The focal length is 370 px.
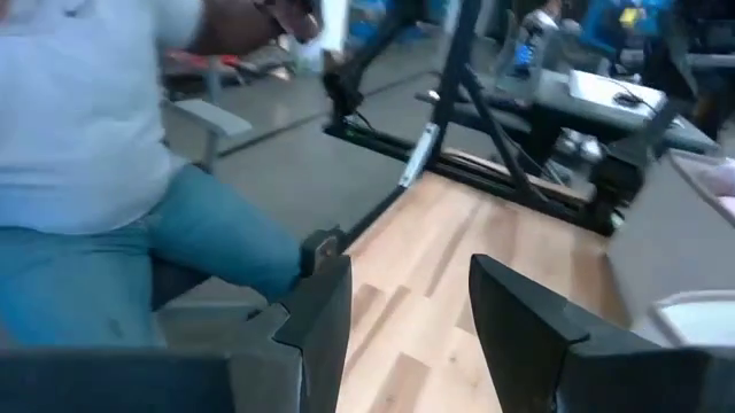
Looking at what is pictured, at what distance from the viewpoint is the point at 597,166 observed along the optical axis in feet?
2.296

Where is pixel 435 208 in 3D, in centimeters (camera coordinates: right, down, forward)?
(12.1, 0.1, 70.7)

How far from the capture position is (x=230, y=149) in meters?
2.517

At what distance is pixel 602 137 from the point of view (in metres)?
1.022

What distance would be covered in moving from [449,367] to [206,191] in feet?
2.417

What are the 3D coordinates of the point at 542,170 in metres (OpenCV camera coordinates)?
(0.508, -0.111, 1.106)

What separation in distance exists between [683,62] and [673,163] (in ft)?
0.493

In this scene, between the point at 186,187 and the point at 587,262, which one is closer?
the point at 587,262

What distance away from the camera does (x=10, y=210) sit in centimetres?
65.6

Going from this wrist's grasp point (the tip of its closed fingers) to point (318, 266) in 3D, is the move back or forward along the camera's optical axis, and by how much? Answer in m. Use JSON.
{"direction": "forward", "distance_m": 0.374}

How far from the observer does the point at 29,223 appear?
2.217 feet

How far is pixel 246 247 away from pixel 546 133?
0.889 metres

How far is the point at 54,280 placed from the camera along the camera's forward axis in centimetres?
65.9

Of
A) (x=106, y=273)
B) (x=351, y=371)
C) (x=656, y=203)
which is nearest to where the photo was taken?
(x=351, y=371)

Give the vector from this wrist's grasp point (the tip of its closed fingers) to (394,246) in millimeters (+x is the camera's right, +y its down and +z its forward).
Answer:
(25, 42, 478)

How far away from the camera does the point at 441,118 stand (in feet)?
2.586

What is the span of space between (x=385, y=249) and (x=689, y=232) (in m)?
0.391

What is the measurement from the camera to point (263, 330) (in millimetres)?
64

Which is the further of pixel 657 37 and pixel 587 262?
pixel 587 262

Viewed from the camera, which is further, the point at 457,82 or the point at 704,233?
the point at 457,82

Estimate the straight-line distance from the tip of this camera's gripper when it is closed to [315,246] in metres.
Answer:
0.375

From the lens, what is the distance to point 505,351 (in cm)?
8.1

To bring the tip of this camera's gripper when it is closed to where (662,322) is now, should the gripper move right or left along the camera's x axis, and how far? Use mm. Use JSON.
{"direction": "right", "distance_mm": 196}

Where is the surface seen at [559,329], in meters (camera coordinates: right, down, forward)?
(0.032, 0.021, 0.063)

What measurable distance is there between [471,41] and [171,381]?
80.6cm

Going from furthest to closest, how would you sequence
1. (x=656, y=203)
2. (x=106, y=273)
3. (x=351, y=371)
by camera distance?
(x=106, y=273), (x=656, y=203), (x=351, y=371)

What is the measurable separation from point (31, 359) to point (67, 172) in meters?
0.796
